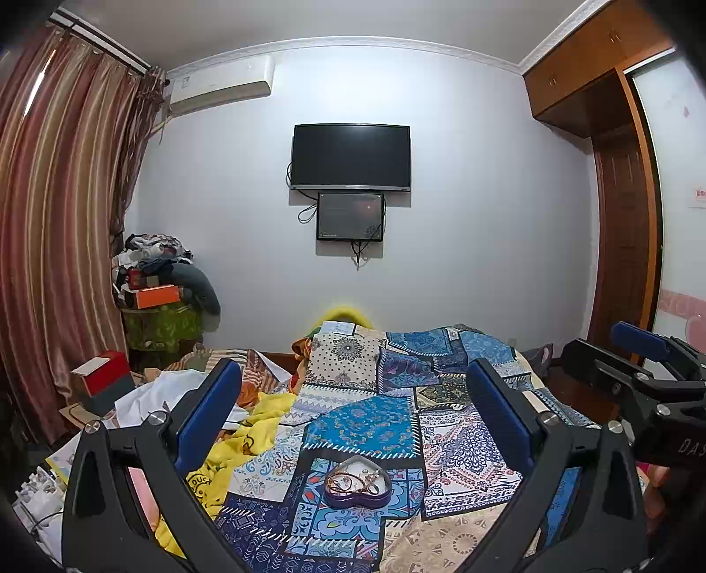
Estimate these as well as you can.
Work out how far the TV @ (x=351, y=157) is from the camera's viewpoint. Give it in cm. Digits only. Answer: 151.0
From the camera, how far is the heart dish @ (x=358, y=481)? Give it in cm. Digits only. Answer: 33.3
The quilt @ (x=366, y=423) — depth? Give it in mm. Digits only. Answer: 505
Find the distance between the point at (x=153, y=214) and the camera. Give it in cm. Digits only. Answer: 161.5
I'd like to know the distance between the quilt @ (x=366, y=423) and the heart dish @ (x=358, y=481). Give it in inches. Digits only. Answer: 6.9
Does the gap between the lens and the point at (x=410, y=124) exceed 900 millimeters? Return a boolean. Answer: true
